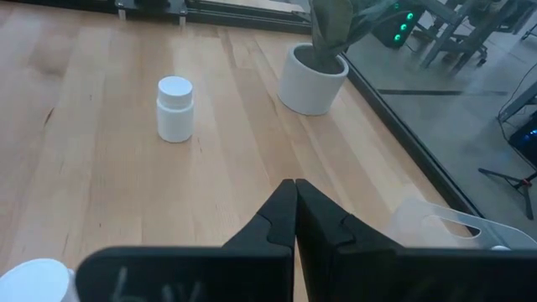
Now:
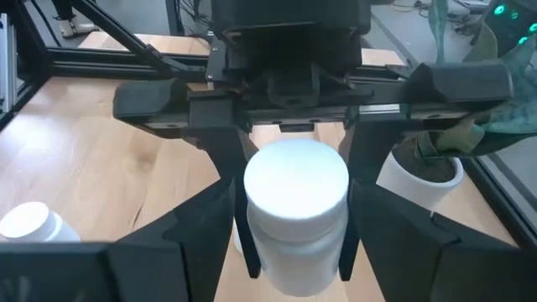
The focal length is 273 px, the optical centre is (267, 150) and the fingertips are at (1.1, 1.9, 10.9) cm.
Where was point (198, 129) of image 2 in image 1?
out of view
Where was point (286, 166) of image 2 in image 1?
out of view
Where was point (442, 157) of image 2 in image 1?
[331, 53]
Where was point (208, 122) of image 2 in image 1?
out of view
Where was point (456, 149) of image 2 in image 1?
[340, 42]
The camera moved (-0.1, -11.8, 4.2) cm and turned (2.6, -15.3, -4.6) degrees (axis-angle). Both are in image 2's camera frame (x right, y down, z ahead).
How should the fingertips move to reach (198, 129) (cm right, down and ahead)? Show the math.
Same point in image 1: out of view, so can't triangulate
Depth: about 12.2 cm
Right of the camera = (x - centre x) * depth / focal length = (198 - 267) * 12.2 / 273 = -3.1 cm
Down from the camera = (y - centre y) * depth / focal length = (129 - 150) * 12.2 / 273 = -0.9 cm
Offset = (right, down, depth) - fingertips = (-3.1, -0.9, 12.2) - (1.1, 1.9, 10.9) = (-4.2, -2.8, 1.3) cm
Between the fingers? no
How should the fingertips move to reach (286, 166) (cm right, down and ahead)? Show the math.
Same point in image 1: out of view, so can't triangulate
Depth: about 9.7 cm
Right of the camera = (x - centre x) * depth / focal length = (286 - 267) * 9.7 / 273 = 0.7 cm
Down from the camera = (y - centre y) * depth / focal length = (166 - 150) * 9.7 / 273 = 0.6 cm
Offset = (right, down, depth) - fingertips = (0.7, 0.6, 9.7) - (1.1, 1.9, 10.9) = (-0.4, -1.3, -1.2) cm
Between the fingers? maybe
